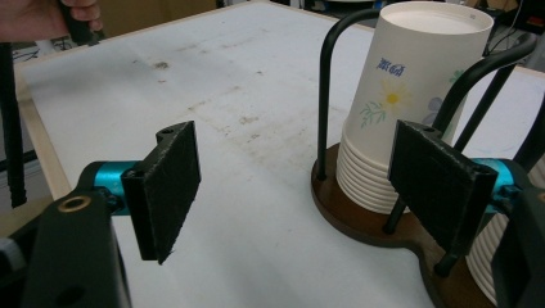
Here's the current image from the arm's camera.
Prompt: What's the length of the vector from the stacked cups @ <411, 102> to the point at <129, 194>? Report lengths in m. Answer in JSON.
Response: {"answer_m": 0.138}

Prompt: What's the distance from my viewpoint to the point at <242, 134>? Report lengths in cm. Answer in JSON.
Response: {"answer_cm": 29.3}

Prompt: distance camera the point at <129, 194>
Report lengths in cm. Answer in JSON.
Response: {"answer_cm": 7.1}

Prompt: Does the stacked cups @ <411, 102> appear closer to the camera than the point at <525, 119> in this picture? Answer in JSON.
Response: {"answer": true}

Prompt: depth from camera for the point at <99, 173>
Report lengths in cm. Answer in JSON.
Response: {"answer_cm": 8.0}

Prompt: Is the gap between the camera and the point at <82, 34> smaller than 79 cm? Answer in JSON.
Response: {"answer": true}

